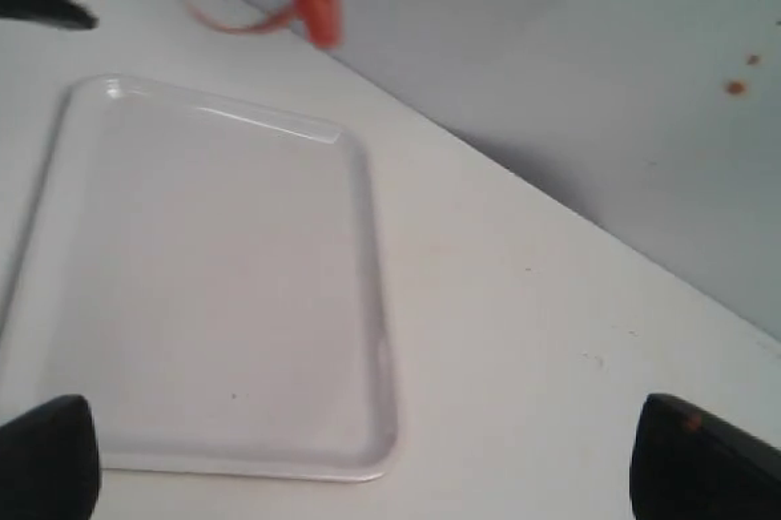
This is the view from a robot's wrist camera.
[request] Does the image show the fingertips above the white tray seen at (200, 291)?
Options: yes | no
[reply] no
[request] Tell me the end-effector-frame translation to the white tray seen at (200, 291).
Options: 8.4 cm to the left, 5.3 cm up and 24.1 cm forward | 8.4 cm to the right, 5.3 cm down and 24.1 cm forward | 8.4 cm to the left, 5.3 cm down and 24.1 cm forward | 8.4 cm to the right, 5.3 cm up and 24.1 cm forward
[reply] 8.4 cm to the left, 5.3 cm down and 24.1 cm forward
